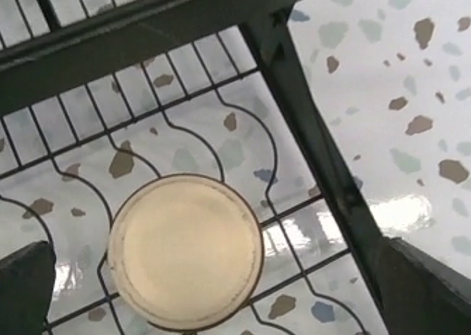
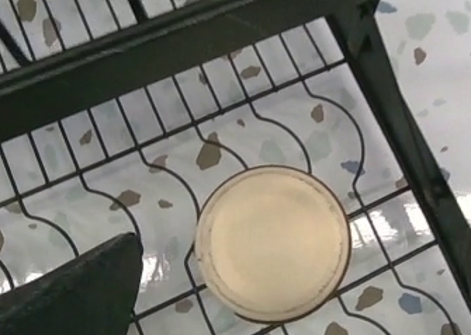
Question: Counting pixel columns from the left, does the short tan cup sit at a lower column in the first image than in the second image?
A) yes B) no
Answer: A) yes

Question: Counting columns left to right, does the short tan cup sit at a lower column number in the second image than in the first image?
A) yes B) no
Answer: B) no

